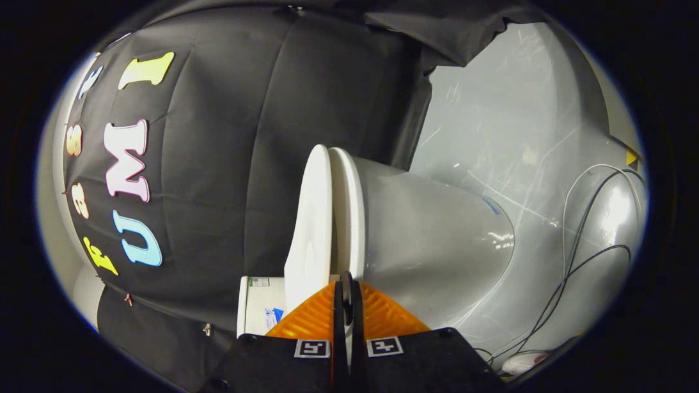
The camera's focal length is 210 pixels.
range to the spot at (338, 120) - 66 centimeters
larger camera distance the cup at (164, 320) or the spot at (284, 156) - not in the image
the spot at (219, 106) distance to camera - 53 centimeters
